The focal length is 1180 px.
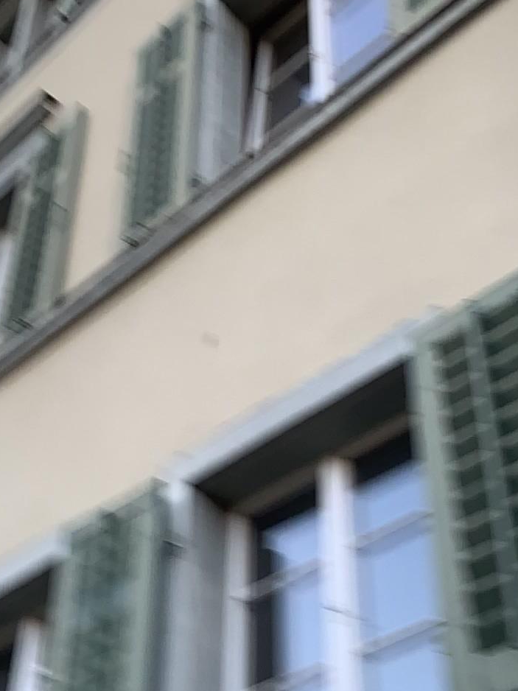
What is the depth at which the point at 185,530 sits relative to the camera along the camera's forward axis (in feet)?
12.4

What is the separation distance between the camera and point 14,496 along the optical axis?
4.89 metres

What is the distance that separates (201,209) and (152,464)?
3.92 feet

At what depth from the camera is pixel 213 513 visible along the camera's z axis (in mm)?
3935

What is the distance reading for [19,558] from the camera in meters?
4.56

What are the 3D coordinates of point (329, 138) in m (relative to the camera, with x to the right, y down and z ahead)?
(0.27, -0.79, 4.58)

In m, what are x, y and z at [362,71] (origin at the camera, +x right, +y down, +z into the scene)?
(0.39, -1.05, 4.63)

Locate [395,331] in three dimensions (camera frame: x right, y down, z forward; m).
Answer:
(0.41, -0.04, 3.63)

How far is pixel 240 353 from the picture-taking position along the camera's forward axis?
13.8ft

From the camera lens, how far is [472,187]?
3728 mm

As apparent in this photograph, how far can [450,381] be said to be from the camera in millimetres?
3249

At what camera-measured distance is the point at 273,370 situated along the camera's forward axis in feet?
13.2

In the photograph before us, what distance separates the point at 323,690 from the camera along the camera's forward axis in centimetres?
334
